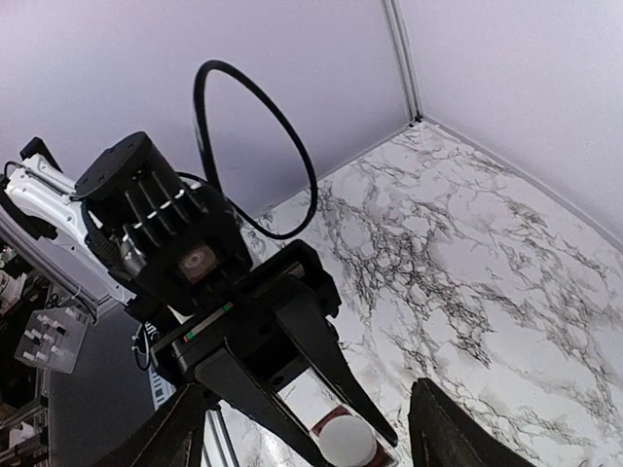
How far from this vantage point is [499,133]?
60.9 centimetres

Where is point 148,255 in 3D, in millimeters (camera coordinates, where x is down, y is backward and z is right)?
(7, -85, -42)

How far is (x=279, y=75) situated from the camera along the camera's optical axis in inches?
26.39

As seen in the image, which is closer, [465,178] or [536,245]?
[536,245]

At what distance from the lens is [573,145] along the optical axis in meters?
0.439

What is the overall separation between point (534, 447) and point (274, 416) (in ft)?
1.305

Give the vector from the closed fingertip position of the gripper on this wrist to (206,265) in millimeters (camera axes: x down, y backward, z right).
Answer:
(-41, -13, -33)

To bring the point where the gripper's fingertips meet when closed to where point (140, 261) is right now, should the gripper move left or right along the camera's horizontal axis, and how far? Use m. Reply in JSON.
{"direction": "left", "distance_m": 0.046}

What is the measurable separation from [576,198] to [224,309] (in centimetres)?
64.8

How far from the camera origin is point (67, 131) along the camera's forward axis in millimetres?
536

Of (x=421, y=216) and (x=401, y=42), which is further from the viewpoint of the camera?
(x=401, y=42)

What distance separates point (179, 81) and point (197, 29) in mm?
109

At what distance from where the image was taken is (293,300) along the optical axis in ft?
0.499

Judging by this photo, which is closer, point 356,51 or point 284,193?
point 356,51

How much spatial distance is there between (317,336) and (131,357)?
0.650 meters

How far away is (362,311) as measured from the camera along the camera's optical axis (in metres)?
0.524

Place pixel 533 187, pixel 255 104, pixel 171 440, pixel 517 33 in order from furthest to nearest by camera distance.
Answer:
pixel 255 104, pixel 533 187, pixel 517 33, pixel 171 440

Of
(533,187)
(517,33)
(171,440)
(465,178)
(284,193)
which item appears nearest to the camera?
(171,440)

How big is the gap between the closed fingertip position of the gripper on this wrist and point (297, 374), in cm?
9.8

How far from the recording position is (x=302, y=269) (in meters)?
0.176

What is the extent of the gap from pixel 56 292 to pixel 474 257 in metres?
1.209

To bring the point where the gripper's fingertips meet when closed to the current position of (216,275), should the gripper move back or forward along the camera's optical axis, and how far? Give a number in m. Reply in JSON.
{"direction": "forward", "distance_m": 0.023}

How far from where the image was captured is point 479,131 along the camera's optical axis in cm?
67.0

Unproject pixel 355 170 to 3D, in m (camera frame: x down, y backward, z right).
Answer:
(-0.139, -0.763, 0.122)

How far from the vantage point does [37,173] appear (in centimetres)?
29.6

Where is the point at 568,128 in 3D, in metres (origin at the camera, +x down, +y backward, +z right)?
(-0.176, -0.435, 0.457)

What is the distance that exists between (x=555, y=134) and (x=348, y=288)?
0.474 meters
